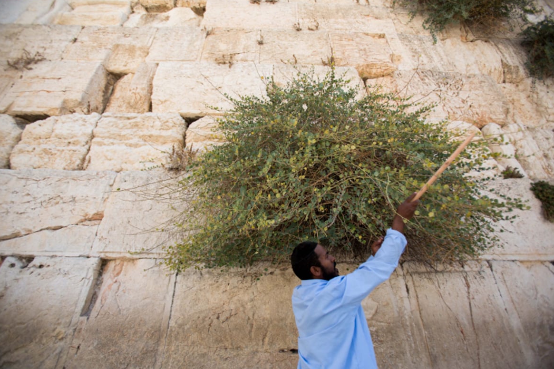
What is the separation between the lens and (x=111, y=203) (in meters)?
2.69

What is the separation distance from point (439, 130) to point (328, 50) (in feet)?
8.22

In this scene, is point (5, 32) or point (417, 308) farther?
point (5, 32)

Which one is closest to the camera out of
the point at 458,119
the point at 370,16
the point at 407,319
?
the point at 407,319

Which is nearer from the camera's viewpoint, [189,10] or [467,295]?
[467,295]

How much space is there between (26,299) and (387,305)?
2862 mm

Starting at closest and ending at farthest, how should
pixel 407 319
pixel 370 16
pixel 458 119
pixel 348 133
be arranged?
pixel 348 133 → pixel 407 319 → pixel 458 119 → pixel 370 16

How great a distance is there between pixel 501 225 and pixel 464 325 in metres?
1.01

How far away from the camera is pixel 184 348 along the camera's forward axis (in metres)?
2.12

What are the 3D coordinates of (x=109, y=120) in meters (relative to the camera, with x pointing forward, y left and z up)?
(3.25, 1.90, 0.73)

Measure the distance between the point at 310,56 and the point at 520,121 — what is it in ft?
8.89

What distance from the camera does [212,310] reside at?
222cm

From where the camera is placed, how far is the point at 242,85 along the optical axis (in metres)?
3.40

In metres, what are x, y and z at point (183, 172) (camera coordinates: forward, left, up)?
(2.75, 0.90, 0.12)

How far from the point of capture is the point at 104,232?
256 centimetres

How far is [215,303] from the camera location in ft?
7.35

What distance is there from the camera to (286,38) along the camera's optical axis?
391 centimetres

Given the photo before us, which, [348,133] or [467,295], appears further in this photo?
[467,295]

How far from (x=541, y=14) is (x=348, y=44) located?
309 centimetres

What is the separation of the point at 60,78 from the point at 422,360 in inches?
188

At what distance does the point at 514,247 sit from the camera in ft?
8.37

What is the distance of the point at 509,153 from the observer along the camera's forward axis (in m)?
3.11

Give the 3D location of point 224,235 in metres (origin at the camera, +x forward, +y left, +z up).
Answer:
(1.83, 0.33, -0.33)
